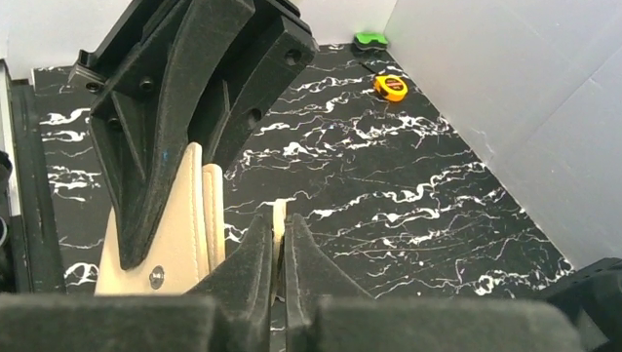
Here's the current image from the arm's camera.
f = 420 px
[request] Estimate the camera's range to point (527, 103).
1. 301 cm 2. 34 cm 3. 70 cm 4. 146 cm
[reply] 3.
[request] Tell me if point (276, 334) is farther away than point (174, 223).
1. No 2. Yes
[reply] 1.
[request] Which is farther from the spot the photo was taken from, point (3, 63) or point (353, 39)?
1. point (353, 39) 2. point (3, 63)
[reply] 1.
